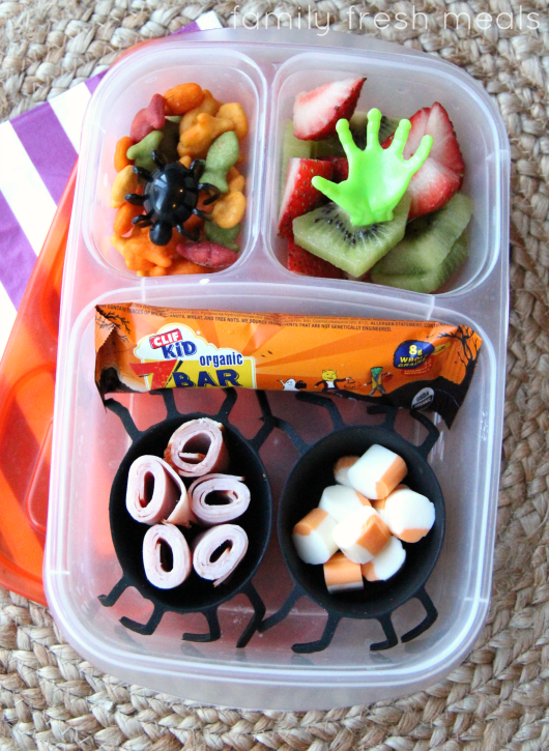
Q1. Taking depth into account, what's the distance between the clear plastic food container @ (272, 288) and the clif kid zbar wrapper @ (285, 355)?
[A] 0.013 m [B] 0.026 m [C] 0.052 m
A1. [B] 0.026 m

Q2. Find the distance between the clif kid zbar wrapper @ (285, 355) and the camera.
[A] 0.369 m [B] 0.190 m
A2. [A] 0.369 m

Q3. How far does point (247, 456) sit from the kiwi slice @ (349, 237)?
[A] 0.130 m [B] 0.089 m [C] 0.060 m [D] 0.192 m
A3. [B] 0.089 m

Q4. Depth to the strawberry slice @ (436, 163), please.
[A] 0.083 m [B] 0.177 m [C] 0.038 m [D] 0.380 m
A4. [D] 0.380 m

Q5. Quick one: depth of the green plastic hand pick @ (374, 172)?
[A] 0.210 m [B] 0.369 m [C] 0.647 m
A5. [B] 0.369 m

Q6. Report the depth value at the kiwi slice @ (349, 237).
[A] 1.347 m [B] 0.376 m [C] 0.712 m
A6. [B] 0.376 m

